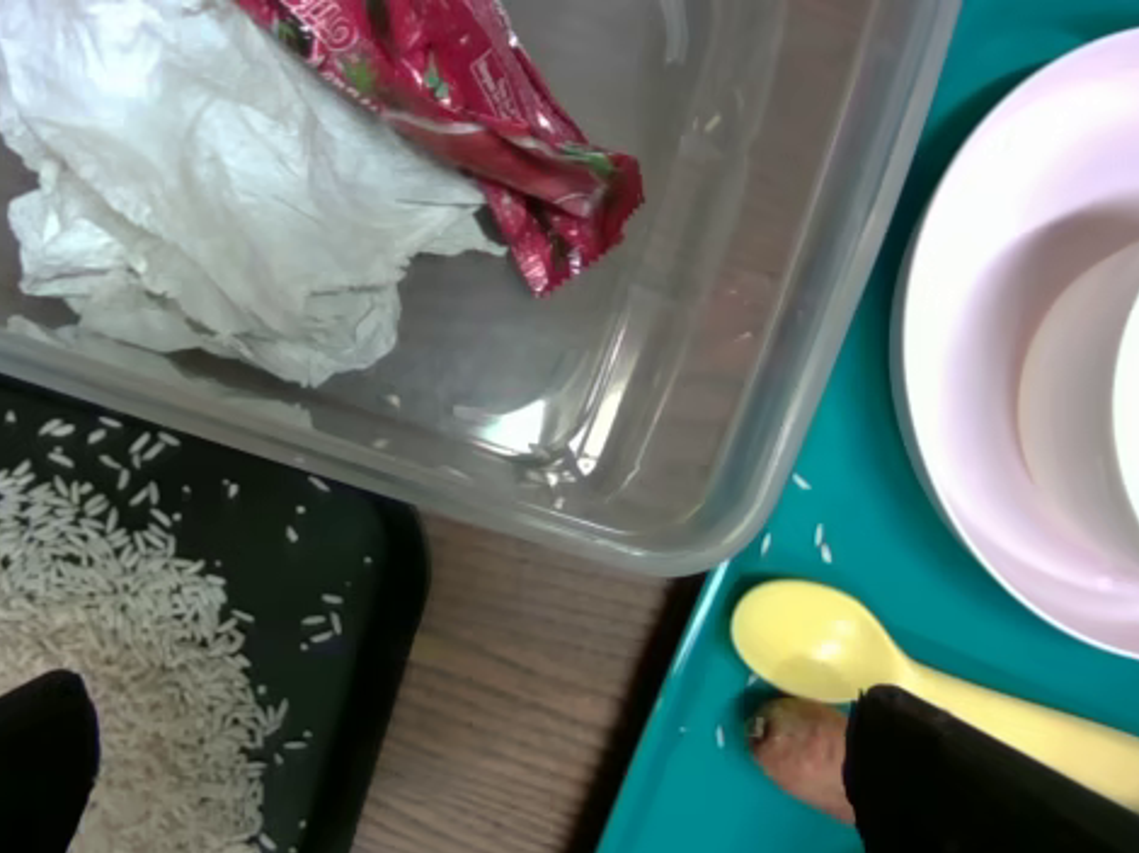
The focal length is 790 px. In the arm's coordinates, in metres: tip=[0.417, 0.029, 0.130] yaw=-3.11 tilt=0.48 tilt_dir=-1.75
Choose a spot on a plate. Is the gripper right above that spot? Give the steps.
Plate: at (1106, 149)
Spot straight below the gripper: (420, 563)
Gap right in the image ~ 0.203 m
Gap up in the image ~ 0.125 m
Image right, in the arm's axes = (cos(yaw), sin(yaw)) = (cos(-3.11), sin(-3.11)) = (-1.000, -0.032)
Image up, in the arm's axes = (-sin(yaw), cos(yaw)) = (0.032, -1.000)
Move = gap right * image right + gap up * image up = 0.203 * (-1.000, -0.032) + 0.125 * (0.032, -1.000) = (-0.199, -0.131) m
Goal = tip + move = (0.417, 0.029) + (-0.199, -0.131) = (0.218, -0.102) m
Length of the move = sqrt((-0.199)**2 + (-0.131)**2) = 0.238 m
Lined up (within 0.02 m)? 0.238 >= 0.02, so no
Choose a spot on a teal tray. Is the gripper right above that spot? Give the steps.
Teal tray: at (701, 813)
Spot straight below the gripper: (420, 563)
Gap right in the image ~ 0.086 m
Gap up in the image ~ -0.076 m
Image right, in the arm's axes = (cos(yaw), sin(yaw)) = (cos(-3.11), sin(-3.11)) = (-1.000, -0.032)
Image up, in the arm's axes = (-sin(yaw), cos(yaw)) = (0.032, -1.000)
Move = gap right * image right + gap up * image up = 0.086 * (-1.000, -0.032) + (-0.076) * (0.032, -1.000) = (-0.088, 0.073) m
Goal = tip + move = (0.417, 0.029) + (-0.088, 0.073) = (0.329, 0.102) m
Length of the move = sqrt((-0.088)**2 + 0.073**2) = 0.114 m
Lined up (within 0.02 m)? 0.114 >= 0.02, so no
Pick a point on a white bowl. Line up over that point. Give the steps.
White bowl: at (1111, 464)
Spot straight below the gripper: (420, 563)
Gap right in the image ~ 0.171 m
Gap up in the image ~ 0.031 m
Image right, in the arm's axes = (cos(yaw), sin(yaw)) = (cos(-3.11), sin(-3.11)) = (-1.000, -0.032)
Image up, in the arm's axes = (-sin(yaw), cos(yaw)) = (0.032, -1.000)
Move = gap right * image right + gap up * image up = 0.171 * (-1.000, -0.032) + 0.031 * (0.032, -1.000) = (-0.170, -0.036) m
Goal = tip + move = (0.417, 0.029) + (-0.170, -0.036) = (0.247, -0.007) m
Length of the move = sqrt((-0.170)**2 + (-0.036)**2) = 0.174 m
Lined up before moving (within 0.02 m)? 0.174 >= 0.02, so no
